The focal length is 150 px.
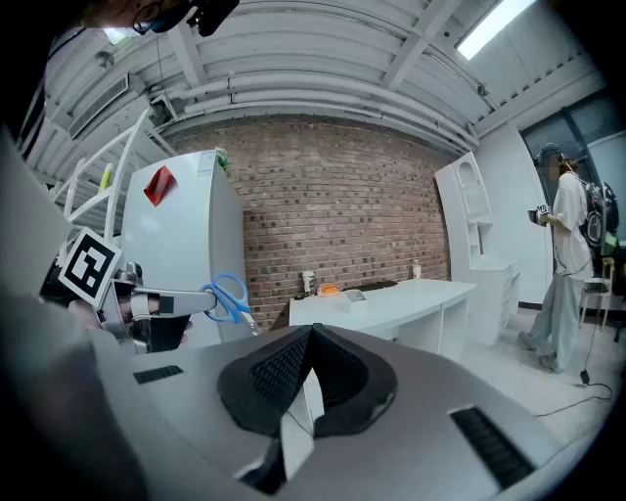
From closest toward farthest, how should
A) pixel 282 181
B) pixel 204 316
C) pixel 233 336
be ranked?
pixel 204 316 → pixel 233 336 → pixel 282 181

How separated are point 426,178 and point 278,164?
167.7 centimetres

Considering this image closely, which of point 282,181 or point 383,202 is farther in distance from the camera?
point 383,202

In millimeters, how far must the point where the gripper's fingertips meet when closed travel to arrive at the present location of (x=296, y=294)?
1045

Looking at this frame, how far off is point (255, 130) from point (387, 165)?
4.466 feet

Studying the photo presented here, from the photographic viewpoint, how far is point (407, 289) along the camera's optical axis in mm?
946

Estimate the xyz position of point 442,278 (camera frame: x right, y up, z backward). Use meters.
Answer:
(1.464, -0.307, -1.353)

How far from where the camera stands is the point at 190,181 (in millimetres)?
466

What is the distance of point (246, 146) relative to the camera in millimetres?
1105

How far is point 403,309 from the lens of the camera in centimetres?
62.0

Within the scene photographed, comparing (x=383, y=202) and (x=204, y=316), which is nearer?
(x=204, y=316)

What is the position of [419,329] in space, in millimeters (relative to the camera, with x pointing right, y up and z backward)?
(736, -544, -833)

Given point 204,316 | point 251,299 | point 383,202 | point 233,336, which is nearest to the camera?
point 204,316

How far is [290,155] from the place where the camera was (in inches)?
45.83

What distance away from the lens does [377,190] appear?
4.173 ft

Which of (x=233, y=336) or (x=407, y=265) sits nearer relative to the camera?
(x=233, y=336)

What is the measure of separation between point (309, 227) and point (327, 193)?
13.29 inches

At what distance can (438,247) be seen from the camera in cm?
136.4

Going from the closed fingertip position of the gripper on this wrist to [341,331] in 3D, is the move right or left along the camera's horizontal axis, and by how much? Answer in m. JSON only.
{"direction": "right", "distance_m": 0.026}

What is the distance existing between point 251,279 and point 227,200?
610 millimetres

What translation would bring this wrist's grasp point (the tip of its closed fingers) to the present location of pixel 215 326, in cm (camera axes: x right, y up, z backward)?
(-36.6, -23.3, -36.0)

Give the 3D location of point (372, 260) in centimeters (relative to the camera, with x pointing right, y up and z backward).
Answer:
(50.2, -8.1, -121.8)

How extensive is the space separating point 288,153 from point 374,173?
83.1 cm

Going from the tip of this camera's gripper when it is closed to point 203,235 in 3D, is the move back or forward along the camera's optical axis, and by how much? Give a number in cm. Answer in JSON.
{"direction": "forward", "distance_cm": 36.6}

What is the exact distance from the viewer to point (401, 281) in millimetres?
1255

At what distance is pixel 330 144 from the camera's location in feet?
4.034

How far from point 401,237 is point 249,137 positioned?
1.713 metres
